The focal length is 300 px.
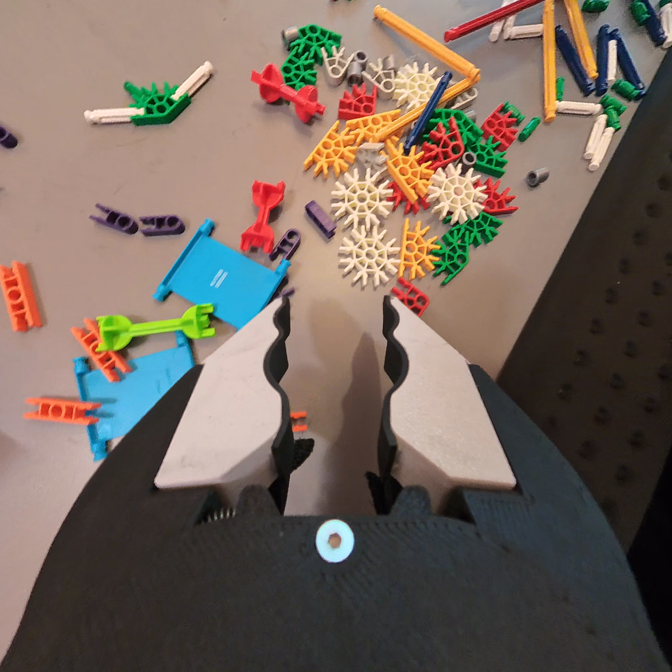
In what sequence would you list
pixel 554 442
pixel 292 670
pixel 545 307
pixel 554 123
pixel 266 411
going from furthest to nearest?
1. pixel 554 123
2. pixel 545 307
3. pixel 554 442
4. pixel 266 411
5. pixel 292 670

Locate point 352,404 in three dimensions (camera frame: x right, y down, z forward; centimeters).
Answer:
(1.0, 4.0, 17.8)

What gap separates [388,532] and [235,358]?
6.5cm

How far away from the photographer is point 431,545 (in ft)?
0.161

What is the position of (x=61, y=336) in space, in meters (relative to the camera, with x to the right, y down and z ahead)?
(-0.152, 0.000, 0.169)

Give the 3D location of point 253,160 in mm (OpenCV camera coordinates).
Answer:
(-52, -111, 190)

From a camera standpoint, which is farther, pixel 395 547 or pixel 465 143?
pixel 465 143

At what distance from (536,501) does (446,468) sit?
0.017 m

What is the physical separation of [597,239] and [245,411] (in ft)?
0.753

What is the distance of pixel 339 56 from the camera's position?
196mm

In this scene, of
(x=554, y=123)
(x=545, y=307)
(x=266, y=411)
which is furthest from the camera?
(x=554, y=123)

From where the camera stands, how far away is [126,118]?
18.2 centimetres

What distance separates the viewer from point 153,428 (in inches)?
2.88

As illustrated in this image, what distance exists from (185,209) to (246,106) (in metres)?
0.080

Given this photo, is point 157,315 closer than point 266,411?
No

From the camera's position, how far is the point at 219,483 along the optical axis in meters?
0.062

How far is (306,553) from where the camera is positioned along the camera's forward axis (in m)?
0.048

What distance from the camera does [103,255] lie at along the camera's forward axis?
175 mm

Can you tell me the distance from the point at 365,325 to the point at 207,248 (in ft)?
0.343

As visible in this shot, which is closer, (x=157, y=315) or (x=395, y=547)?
(x=395, y=547)

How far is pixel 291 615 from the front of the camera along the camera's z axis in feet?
0.139

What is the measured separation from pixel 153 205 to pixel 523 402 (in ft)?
0.802

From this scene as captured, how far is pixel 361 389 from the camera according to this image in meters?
0.179
